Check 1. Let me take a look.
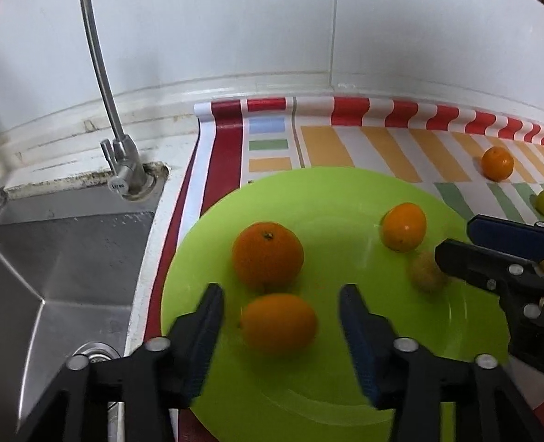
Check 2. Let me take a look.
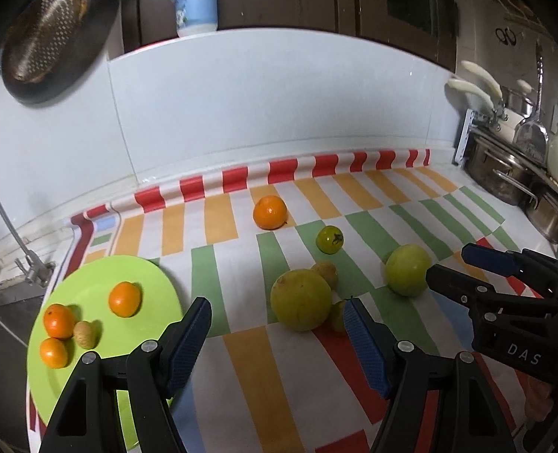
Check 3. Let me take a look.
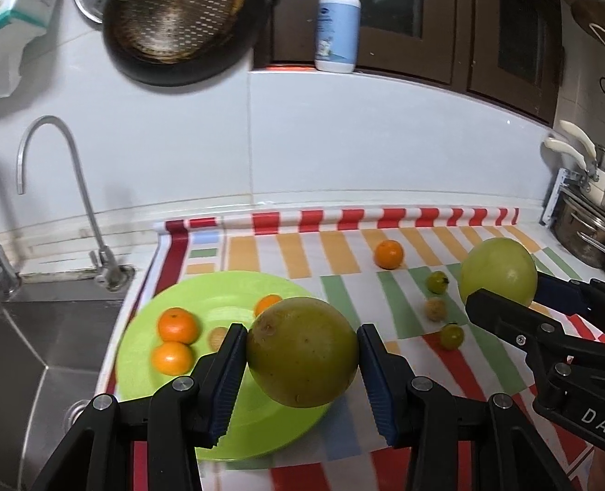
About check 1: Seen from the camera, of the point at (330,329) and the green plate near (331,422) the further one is the point at (330,329).
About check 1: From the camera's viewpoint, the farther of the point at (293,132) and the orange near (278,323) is the point at (293,132).
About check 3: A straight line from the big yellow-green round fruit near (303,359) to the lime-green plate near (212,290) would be 25 cm long.
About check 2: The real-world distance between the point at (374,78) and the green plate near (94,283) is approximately 51 cm.
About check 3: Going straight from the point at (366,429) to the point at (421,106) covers 44 cm.
